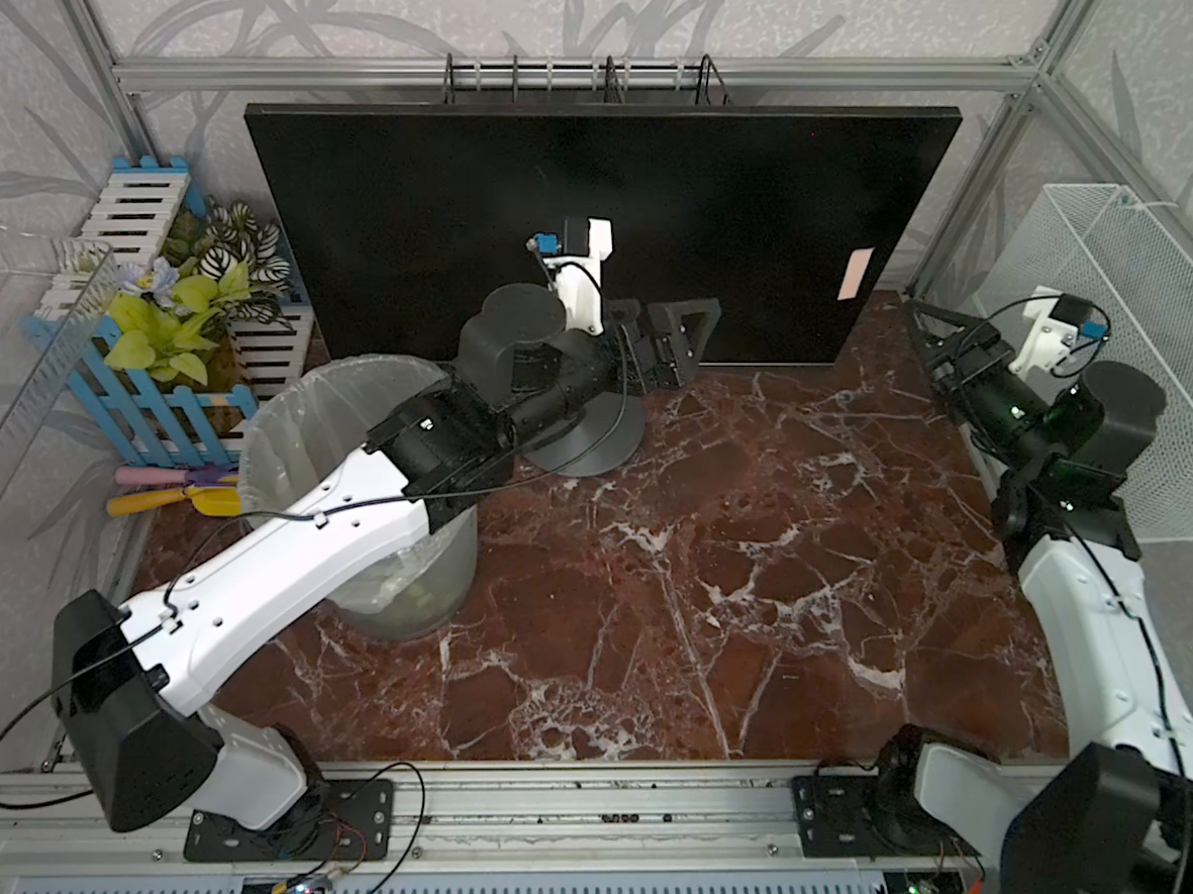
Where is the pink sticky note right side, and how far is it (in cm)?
(850, 288), 79.6 cm
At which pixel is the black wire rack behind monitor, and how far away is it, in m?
(463, 76), 0.958 m
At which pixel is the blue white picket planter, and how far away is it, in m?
(131, 219), 0.938 m
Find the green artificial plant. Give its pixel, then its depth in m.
(214, 255), 0.869 m
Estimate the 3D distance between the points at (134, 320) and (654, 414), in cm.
67.8
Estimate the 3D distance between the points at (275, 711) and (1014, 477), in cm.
77.2
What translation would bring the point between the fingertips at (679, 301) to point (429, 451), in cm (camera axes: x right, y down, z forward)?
-19.6, 11.1, -14.3
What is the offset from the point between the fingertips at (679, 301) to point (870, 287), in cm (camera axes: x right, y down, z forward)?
23.4, -2.5, 15.1
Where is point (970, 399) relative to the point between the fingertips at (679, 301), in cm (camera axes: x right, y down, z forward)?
26.6, 8.6, 2.3
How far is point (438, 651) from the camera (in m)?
0.865
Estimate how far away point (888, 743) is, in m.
0.695
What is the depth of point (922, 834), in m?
0.686
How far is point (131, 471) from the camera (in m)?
1.005
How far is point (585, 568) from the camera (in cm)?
92.7
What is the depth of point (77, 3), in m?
0.872
